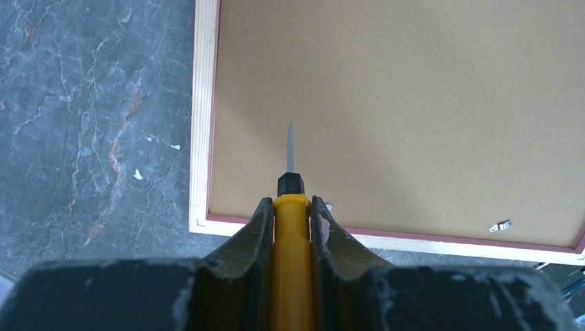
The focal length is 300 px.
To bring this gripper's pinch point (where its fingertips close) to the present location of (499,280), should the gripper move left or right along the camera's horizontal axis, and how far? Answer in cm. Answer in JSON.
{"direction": "right", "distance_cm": 2.4}

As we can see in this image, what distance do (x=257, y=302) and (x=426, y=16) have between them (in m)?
0.256

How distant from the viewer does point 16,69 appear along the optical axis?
0.237m

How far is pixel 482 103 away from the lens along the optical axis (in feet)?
0.890

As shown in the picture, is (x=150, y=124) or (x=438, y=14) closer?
(x=438, y=14)

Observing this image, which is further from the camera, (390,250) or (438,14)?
(390,250)

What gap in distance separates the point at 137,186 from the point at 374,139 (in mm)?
227

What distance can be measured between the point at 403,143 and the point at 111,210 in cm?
28.9

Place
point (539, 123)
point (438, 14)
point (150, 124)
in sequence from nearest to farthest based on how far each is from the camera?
point (438, 14), point (150, 124), point (539, 123)

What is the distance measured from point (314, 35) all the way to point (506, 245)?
11.82 inches

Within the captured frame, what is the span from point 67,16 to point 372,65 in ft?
0.792

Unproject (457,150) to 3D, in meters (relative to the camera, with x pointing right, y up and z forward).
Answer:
(0.154, 0.015, 0.285)

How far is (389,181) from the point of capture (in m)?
0.291

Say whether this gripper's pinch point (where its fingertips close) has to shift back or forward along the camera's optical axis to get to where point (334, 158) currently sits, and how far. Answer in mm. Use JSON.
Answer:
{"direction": "forward", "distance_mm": 130}

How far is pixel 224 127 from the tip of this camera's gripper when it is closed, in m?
0.140

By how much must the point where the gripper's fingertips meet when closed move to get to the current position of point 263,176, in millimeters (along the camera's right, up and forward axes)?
(-30, 9, 132)

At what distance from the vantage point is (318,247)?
87mm

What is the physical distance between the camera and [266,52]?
0.241m

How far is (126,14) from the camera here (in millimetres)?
229

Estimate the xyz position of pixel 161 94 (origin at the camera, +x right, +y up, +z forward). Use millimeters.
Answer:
(-115, 61, 253)

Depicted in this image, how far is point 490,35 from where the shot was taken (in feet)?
0.820

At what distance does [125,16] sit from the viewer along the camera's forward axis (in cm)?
22.9

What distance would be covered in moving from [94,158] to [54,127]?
0.040 meters

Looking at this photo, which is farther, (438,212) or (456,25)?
(438,212)

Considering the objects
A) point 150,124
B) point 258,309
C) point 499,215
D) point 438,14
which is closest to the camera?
point 258,309

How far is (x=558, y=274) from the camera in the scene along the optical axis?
1.201 ft

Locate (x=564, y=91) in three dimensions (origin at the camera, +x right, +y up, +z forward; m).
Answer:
(0.251, 0.071, 0.278)
